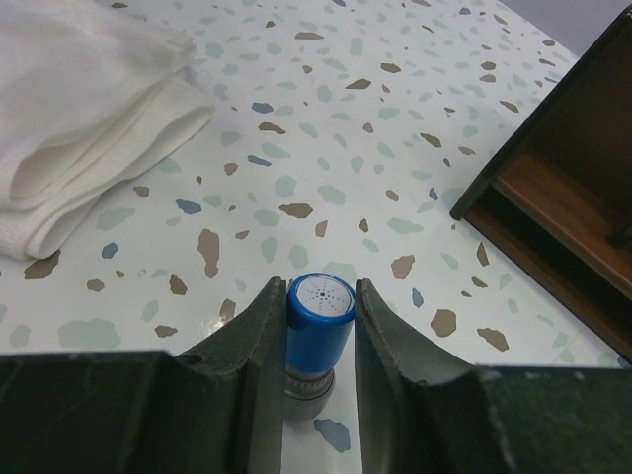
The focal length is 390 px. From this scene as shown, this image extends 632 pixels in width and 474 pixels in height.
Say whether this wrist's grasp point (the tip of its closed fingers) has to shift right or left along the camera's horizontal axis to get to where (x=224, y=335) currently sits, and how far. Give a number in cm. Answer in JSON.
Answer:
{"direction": "left", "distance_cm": 2.2}

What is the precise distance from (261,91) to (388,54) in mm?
138

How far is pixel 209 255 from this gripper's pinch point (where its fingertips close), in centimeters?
9.3

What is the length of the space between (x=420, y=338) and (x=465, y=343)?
5.70 inches

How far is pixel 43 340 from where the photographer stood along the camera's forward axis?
0.177m

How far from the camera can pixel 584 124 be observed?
0.219 m

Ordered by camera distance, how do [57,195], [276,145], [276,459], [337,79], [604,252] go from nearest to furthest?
[276,459] → [57,195] → [604,252] → [276,145] → [337,79]

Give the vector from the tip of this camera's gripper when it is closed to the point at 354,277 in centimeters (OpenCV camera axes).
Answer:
(1.9, 0.3, 7.8)

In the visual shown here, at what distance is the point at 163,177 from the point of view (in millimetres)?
239

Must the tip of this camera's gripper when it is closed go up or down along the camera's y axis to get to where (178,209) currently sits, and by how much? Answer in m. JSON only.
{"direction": "up", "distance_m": 0.037}

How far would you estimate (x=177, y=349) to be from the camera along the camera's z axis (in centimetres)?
18.7

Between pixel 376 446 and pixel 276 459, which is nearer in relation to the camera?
pixel 376 446

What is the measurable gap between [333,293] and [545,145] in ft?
0.607

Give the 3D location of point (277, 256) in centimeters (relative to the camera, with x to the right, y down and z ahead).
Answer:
(-2.6, 0.8, 22.5)

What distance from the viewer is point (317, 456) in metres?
0.175

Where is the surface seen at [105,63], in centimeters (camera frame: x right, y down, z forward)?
(-13.4, -11.0, 23.5)

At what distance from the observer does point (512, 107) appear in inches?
14.00

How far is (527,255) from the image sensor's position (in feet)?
0.826

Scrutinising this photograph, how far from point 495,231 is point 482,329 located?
0.231 feet

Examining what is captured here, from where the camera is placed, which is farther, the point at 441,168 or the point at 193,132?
the point at 441,168

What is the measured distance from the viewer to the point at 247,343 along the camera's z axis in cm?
8.7

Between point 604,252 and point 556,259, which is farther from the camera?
point 556,259

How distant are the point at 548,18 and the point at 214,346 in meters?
0.574

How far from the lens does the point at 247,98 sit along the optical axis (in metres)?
0.292

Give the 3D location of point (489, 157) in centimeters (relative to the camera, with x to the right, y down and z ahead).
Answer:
(13.3, -6.8, 31.0)

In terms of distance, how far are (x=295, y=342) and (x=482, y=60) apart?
372 millimetres

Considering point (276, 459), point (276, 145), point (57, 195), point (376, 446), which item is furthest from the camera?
point (276, 145)
